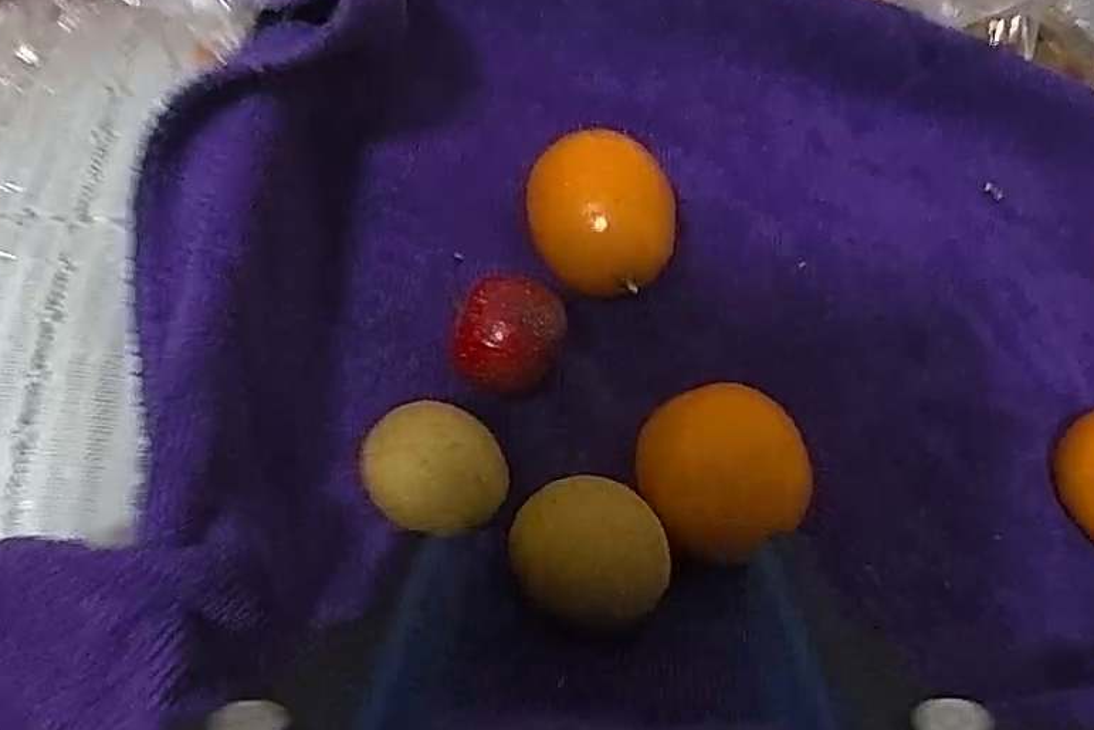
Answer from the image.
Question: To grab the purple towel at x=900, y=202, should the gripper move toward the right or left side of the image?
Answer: right

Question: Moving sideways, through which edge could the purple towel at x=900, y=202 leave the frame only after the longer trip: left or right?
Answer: left

